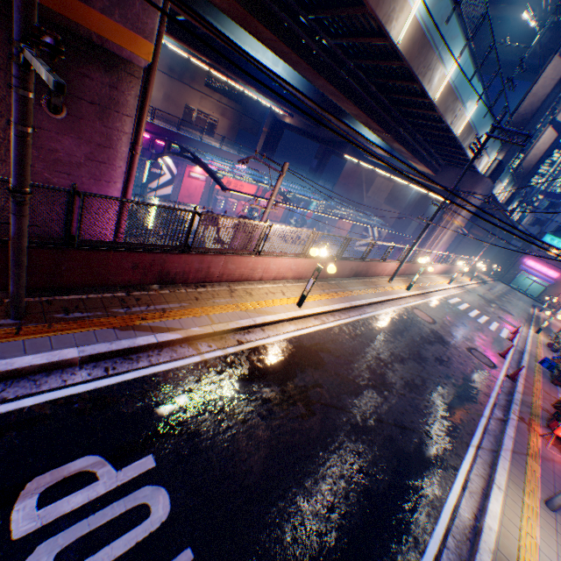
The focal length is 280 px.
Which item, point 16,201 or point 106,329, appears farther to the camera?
point 106,329

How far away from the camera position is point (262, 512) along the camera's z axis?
426 centimetres

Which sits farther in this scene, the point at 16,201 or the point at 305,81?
the point at 305,81

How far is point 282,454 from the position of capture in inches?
204

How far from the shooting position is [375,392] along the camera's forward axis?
312 inches

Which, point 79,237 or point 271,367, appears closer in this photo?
point 79,237

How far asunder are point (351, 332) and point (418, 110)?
14502 mm

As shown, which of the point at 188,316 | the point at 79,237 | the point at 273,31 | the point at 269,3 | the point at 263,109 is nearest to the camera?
the point at 79,237

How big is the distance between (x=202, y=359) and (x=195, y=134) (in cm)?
4902

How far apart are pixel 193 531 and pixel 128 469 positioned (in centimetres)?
123

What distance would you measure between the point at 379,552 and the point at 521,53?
4957 centimetres

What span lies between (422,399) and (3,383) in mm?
9782

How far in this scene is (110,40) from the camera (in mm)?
5438

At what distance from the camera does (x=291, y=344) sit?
8.16m

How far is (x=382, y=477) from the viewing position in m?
5.66

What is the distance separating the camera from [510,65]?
34969mm

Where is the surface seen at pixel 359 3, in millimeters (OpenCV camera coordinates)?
(2738, -9574, 9680)

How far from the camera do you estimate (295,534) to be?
420 cm

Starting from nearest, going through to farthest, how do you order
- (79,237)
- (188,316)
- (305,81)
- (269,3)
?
(79,237), (188,316), (269,3), (305,81)

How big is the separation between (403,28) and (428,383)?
1295cm

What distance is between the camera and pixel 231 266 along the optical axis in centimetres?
887

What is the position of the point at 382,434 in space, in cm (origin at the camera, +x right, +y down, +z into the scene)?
(242, 365, 666)

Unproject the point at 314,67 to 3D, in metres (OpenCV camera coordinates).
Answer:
(1.57, -9.90, 13.02)
